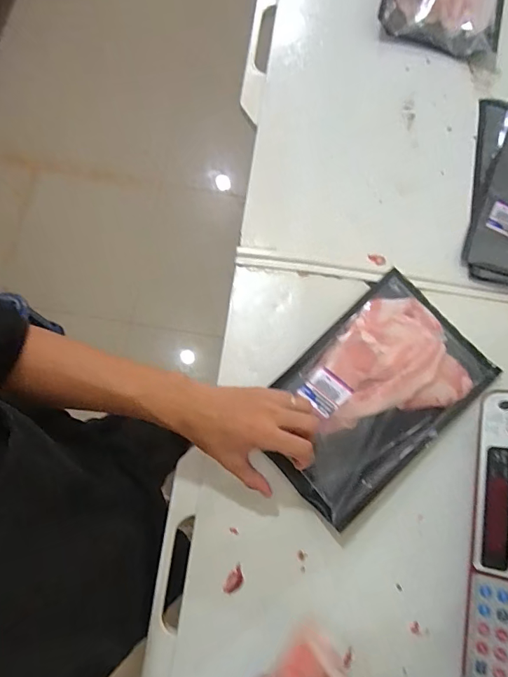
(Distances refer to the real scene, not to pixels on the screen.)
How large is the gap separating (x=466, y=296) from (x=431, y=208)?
14.2 centimetres

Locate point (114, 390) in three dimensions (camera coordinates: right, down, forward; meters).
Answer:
(-0.139, 0.054, 0.435)

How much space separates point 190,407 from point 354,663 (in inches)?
13.80

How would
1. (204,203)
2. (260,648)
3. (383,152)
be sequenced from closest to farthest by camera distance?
(260,648) → (383,152) → (204,203)

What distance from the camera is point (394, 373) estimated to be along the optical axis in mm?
538

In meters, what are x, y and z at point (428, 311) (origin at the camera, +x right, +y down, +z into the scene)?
(0.235, -0.034, 0.569)

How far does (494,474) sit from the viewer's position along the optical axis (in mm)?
477

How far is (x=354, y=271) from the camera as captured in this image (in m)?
0.593

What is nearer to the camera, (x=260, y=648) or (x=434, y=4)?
(x=260, y=648)

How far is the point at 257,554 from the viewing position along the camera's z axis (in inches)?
19.32

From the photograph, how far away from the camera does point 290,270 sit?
601 mm

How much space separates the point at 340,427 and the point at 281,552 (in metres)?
0.166

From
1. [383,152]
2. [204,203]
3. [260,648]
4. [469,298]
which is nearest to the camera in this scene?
[260,648]

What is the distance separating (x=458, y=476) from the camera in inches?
19.47

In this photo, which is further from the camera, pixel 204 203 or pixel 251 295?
pixel 204 203

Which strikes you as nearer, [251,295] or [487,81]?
[251,295]

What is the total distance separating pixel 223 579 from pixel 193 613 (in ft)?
0.170

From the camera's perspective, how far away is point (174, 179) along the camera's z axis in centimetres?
198.8

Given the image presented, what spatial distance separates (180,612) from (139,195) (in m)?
1.898

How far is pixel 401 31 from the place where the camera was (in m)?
0.694

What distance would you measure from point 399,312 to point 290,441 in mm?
254

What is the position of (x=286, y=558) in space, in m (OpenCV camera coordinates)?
(0.039, 0.263, 0.488)

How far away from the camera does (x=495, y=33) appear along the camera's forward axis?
68.6 centimetres
